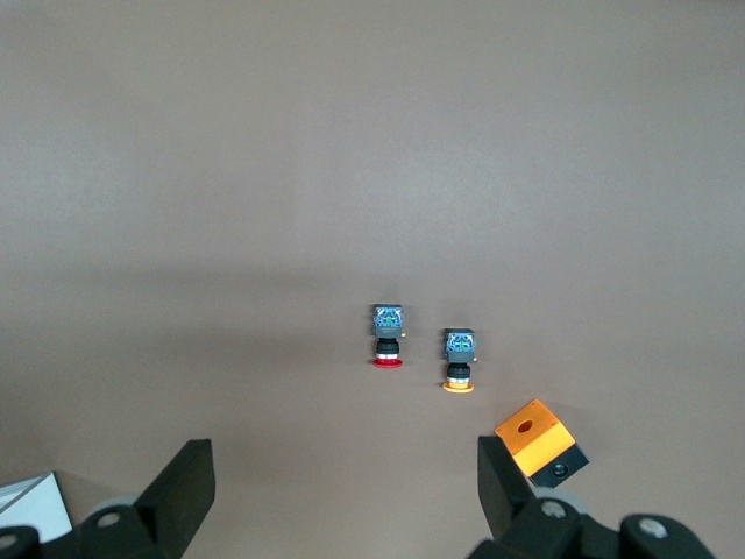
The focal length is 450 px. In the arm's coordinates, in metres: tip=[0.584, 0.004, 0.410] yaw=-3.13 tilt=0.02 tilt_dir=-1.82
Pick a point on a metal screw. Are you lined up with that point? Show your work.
Metal screw: pixel (650, 526)
Spot straight below the gripper: (362, 296)
Gap right in the image ≈ 0.068 m
Gap up in the image ≈ 0.013 m, after correcting for the viewing angle (in raw pixels, the point is below the landing spot)
Image right, in the arm's axes = (cos(yaw), sin(yaw)) = (cos(-3.13), sin(-3.13)) = (-1.000, -0.012)
Image up, in the arm's axes = (-sin(yaw), cos(yaw)) = (0.012, -1.000)
Move = gap right × image right + gap up × image up = 0.068 × (-1.000, -0.012) + 0.013 × (0.012, -1.000) = (-0.068, -0.014) m
New position = tip + move = (0.584, 0.004) + (-0.068, -0.014) = (0.516, -0.010) m
Distance to move = √((-0.068)² + (-0.014)²) = 0.069 m
Lined up (within 0.02 m)? 0.069 ≥ 0.02, so no
